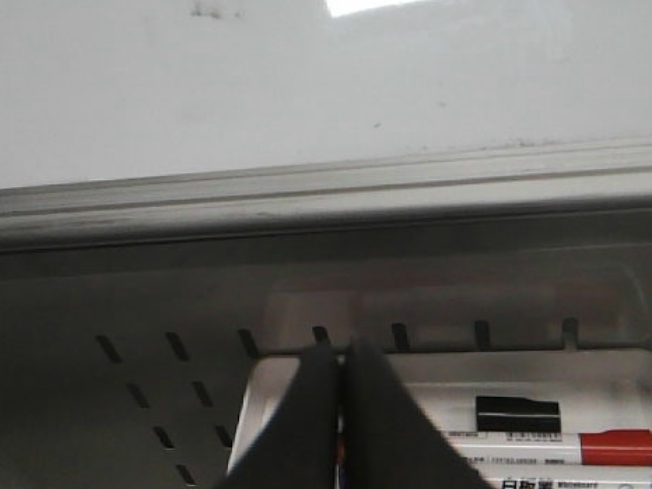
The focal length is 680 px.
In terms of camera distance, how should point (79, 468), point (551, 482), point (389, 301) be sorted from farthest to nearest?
point (79, 468) > point (389, 301) > point (551, 482)

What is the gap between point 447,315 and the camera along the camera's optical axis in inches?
13.03

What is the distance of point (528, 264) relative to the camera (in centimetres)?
29.9

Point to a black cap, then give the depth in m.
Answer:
[516,415], 0.324 m

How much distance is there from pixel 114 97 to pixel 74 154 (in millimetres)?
25

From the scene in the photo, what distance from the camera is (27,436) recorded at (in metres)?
0.44

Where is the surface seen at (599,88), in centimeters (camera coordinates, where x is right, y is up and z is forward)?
(8.5, 4.8, 20.9)

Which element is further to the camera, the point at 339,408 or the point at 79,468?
the point at 79,468

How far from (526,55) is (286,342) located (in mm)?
200

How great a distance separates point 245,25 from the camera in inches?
9.38

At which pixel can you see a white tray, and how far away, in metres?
[452, 366], 0.346 metres

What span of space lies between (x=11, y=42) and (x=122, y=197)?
3.08 inches

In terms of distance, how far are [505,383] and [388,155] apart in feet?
0.55

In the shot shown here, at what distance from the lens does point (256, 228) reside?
0.764 feet

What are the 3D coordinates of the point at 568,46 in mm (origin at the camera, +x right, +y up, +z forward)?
(77, 62, 212)

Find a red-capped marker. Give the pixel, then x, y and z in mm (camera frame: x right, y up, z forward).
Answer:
(591, 446), at (117, -89, 306)

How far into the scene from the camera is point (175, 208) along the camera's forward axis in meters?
0.24

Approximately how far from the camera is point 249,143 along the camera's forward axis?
235mm

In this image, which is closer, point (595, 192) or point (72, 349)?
point (595, 192)

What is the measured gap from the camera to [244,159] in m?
0.23
